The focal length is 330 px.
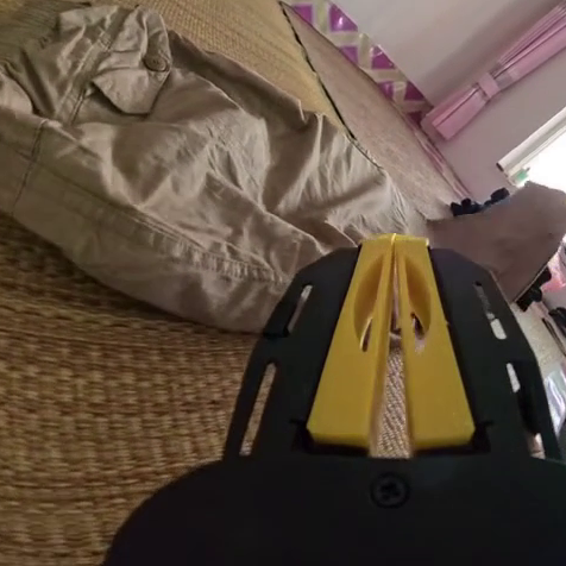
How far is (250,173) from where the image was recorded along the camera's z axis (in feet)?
1.608

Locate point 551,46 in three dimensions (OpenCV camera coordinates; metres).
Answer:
(2.537, -2.406, 2.035)

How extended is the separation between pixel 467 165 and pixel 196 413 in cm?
349.0

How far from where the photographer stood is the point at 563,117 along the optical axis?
7.181 ft

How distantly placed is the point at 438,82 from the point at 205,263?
378.3 cm

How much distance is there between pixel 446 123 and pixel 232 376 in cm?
352.5

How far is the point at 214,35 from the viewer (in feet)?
2.349

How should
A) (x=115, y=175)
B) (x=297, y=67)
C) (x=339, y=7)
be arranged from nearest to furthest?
(x=115, y=175) < (x=297, y=67) < (x=339, y=7)

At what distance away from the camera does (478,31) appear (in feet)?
7.816

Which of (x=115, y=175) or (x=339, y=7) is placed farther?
(x=339, y=7)

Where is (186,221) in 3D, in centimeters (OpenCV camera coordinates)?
(-10.4, -6.1, 35.5)

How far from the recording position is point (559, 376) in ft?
3.710

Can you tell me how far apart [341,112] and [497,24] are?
9.880 feet

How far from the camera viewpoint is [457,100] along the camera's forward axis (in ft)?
9.102

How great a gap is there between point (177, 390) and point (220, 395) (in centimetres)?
4.5

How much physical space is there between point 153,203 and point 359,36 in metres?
3.026

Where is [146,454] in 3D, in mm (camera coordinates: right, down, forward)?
(-123, 143, 265)

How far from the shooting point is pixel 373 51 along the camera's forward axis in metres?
2.563

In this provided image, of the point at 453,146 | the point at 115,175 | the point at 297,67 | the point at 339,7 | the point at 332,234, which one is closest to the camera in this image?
the point at 115,175

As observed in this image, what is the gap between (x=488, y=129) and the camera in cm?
272.6

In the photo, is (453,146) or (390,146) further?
(453,146)

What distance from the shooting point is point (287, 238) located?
17.82 inches
